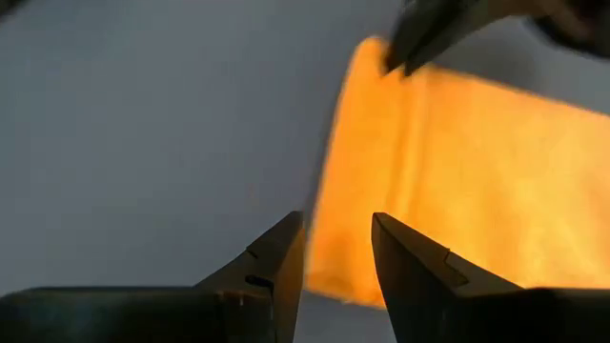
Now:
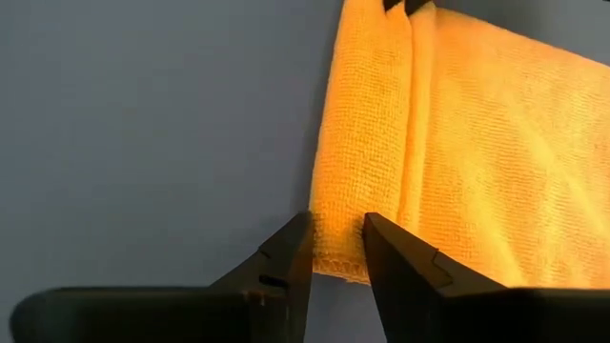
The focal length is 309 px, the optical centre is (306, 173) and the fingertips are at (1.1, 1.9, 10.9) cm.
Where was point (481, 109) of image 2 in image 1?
[468, 153]
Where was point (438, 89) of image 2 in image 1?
[430, 137]
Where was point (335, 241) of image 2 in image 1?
[331, 261]
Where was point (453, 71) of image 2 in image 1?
[445, 123]
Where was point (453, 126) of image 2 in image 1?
[441, 168]
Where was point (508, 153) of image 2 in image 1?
[492, 195]
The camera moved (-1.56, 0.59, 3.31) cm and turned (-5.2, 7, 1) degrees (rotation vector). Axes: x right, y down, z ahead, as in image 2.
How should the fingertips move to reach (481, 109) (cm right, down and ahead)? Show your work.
Match in image 1: (468, 153)
Lens distortion: small
Corrected for the turn = (468, 153) rotated by (5.2, -7, -1) degrees = (423, 124)
Shift in x = 423 - 481 = -58 px
Pixels from centre = 423 - 306 = 117 px
Depth = (focal length * move right - pixels from centre * move ahead) / shift = (309 * (-1.56) - 117 * 3.31) / (-58) = (-482.04 - 387.27) / (-58) = -869.31 / (-58) = 15.0 cm
Right of the camera = (x - centre x) * depth / focal length = (481 - 306) * 15.0 / 309 = 8.5 cm
Down from the camera = (y - centre y) * depth / focal length = (109 - 173) * 15.0 / 309 = -3.1 cm
Offset = (right, down, depth) - fingertips = (8.5, -3.1, 15.0) - (1.1, 1.9, 10.9) = (7.4, -5.0, 4.1) cm
Between the fingers? no
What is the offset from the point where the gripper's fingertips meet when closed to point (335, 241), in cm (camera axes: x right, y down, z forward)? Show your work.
Match in image 1: (331, 261)
Lens distortion: small
Corrected for the turn = (331, 261) rotated by (5.2, -7, -1) degrees = (294, 231)
Shift in x = 294 - 335 = -41 px
Pixels from centre = 294 - 306 = -12 px
Depth = (focal length * move right - pixels from centre * move ahead) / shift = (309 * (-1.56) - (-12) * 3.31) / (-41) = (-482.04 - (-39.72)) / (-41) = -442.32 / (-41) = 10.8 cm
Right of the camera = (x - centre x) * depth / focal length = (335 - 306) * 10.8 / 309 = 1.0 cm
Down from the camera = (y - centre y) * depth / focal length = (241 - 173) * 10.8 / 309 = 2.4 cm
Offset = (right, down, depth) - fingertips = (1.0, 2.4, 10.8) - (1.1, 1.9, 10.9) = (-0.1, 0.5, -0.1) cm
Between the fingers? yes
